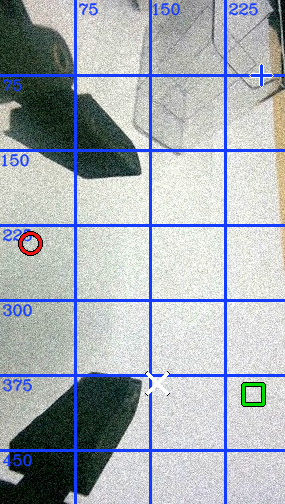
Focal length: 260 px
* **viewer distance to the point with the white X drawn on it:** 0.188 metres
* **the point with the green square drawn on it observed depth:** 0.251 metres
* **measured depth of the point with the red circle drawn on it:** 0.153 metres
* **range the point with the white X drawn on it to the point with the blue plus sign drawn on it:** 0.241 metres
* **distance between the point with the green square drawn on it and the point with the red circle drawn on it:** 0.248 metres
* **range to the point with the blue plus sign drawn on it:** 0.192 metres
